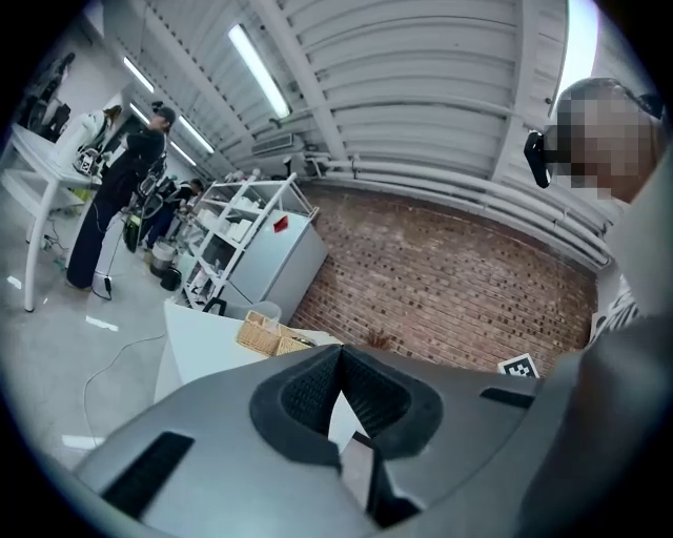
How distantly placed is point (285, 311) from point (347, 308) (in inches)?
24.77

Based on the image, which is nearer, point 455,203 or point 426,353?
point 426,353

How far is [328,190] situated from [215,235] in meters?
1.856

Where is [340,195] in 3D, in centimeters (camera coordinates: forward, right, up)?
(228.6, 0.3, 106.6)

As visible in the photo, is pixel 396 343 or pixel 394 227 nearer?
pixel 396 343

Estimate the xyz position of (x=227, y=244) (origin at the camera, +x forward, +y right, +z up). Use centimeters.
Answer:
(178.8, -143.7, 28.5)

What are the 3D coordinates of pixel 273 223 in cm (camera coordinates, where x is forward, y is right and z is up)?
(143.5, -63.2, 41.5)

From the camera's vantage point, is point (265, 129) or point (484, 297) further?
point (265, 129)

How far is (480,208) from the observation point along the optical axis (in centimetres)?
138.3

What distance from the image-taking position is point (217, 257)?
5.709ft

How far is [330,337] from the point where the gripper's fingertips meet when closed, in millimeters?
1287

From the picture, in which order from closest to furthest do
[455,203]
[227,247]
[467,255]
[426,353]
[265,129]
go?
1. [426,353]
2. [467,255]
3. [455,203]
4. [227,247]
5. [265,129]

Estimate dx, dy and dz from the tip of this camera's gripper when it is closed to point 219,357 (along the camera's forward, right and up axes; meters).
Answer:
(0.229, -0.337, -0.196)

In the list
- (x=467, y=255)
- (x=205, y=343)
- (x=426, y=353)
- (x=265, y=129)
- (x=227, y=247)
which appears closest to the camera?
(x=205, y=343)

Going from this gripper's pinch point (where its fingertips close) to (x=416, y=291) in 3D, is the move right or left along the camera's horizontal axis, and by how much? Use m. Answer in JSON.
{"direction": "right", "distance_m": 0.735}

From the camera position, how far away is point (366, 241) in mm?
1836

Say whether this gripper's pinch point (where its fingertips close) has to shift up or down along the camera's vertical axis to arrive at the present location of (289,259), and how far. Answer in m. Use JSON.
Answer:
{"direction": "up", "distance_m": 0.117}

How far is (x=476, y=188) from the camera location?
130.4cm

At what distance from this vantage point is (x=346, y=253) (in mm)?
1847

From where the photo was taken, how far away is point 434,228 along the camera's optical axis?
1.634m

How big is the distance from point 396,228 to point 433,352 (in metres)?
1.351

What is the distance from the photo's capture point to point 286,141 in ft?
6.606

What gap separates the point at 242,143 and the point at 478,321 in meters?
5.185

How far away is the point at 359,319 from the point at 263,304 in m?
0.889

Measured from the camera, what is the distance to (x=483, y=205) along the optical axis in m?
1.343

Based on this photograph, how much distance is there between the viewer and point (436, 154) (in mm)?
1507

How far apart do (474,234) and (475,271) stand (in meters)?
0.450
